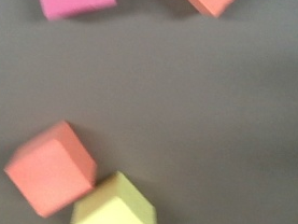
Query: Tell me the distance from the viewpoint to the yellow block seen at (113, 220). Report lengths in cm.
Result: About 41 cm.
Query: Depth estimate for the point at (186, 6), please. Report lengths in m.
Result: Around 0.41 m.
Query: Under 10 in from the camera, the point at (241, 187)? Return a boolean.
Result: False
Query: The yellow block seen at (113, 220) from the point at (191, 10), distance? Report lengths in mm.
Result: 219 mm or so.
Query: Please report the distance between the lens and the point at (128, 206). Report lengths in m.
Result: Depth: 0.41 m.
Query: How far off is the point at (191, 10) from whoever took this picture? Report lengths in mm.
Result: Close to 415 mm.
